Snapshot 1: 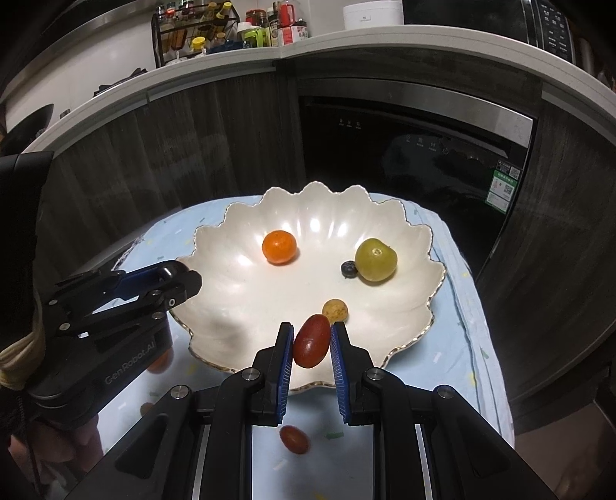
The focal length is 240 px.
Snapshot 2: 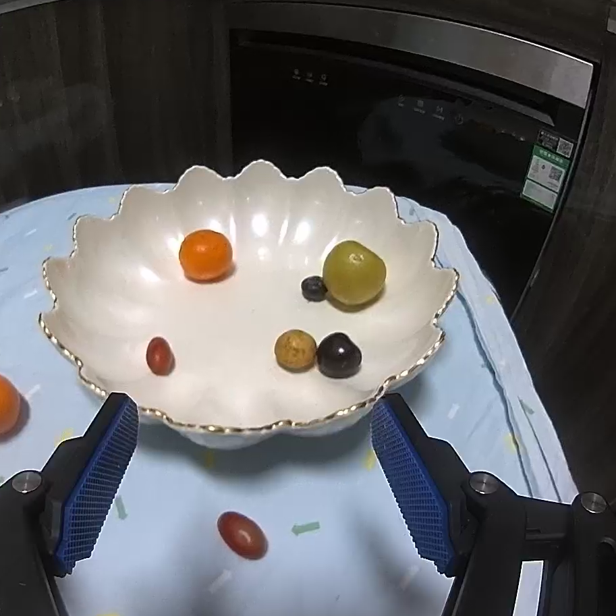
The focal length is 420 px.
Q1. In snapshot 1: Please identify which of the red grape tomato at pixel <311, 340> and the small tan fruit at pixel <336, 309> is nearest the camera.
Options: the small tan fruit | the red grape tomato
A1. the red grape tomato

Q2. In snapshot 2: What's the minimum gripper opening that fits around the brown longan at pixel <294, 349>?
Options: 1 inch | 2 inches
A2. 1 inch

